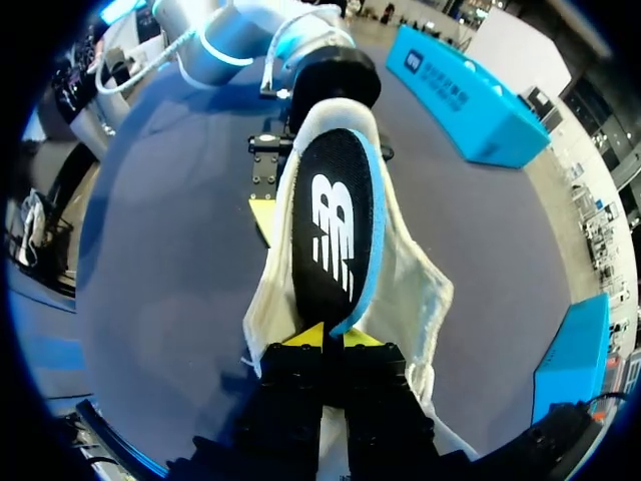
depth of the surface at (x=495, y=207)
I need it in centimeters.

27.9 cm, roughly.

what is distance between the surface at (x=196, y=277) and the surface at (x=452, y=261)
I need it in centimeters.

roughly 27.1 cm

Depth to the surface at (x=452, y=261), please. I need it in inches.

8.7 in from the camera.

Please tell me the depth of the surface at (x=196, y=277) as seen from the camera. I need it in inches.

6.4 in from the camera.

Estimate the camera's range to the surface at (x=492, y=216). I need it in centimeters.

Somewhere near 26.8 cm.

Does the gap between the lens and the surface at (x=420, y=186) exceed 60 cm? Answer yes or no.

No

